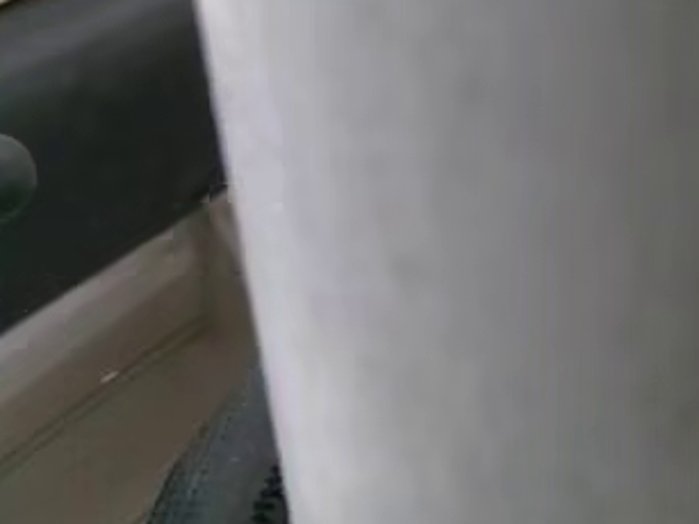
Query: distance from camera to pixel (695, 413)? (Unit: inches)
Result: Around 2.5 inches
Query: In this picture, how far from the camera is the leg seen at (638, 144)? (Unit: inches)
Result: Around 2.3 inches
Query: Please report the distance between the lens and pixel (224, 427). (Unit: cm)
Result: Around 9.0 centimetres
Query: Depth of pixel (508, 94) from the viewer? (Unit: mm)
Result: Around 61 millimetres
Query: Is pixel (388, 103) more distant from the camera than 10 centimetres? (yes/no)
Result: No
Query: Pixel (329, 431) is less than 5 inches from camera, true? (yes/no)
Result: Yes
